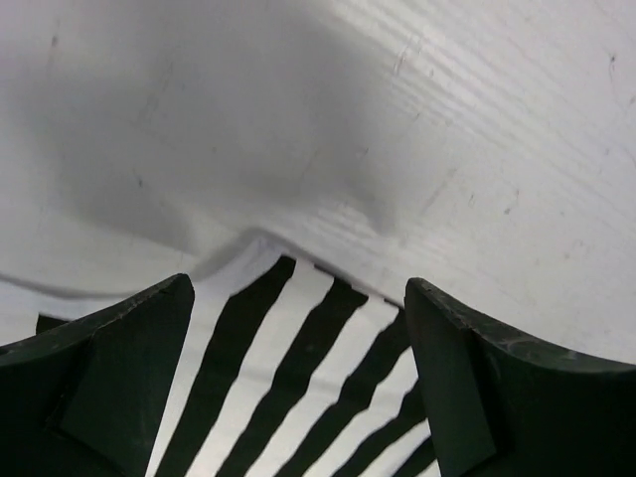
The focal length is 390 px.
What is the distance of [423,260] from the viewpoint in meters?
0.172

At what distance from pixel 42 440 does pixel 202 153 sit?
97 millimetres

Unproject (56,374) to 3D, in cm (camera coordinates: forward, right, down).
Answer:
(7.3, -4.8, 2.5)

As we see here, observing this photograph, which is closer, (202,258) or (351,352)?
(202,258)

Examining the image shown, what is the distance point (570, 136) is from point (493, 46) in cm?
4.8

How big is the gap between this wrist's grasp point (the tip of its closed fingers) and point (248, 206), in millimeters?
36

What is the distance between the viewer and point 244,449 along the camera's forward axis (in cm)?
25.1

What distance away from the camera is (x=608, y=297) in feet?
0.627

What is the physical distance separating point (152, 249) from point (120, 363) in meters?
0.072

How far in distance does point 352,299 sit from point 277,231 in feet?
0.167

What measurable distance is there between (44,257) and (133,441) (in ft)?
0.318

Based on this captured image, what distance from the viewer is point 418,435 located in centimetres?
25.3

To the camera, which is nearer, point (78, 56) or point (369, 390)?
point (78, 56)

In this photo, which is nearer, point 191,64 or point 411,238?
point 191,64

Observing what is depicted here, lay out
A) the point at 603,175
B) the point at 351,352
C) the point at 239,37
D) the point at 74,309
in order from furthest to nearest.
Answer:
the point at 351,352 → the point at 74,309 → the point at 603,175 → the point at 239,37

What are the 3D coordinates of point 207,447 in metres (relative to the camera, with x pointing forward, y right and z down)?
(0.248, -0.066, 0.131)

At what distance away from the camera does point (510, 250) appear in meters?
0.171

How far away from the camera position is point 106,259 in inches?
6.40

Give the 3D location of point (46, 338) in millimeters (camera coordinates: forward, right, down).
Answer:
(87, -60, 22)

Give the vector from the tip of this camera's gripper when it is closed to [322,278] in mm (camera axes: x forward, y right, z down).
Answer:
(25, 11, -1)

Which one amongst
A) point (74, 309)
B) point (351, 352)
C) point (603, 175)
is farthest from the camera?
point (351, 352)

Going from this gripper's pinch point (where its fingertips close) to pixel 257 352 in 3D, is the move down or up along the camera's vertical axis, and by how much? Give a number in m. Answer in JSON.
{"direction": "down", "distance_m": 0.039}

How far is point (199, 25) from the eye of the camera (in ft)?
0.383

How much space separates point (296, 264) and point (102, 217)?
0.080 metres

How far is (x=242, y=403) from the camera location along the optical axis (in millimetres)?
223

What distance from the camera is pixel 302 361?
0.205m

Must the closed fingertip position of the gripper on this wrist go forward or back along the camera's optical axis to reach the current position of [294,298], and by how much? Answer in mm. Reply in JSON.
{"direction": "forward", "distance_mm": 30}
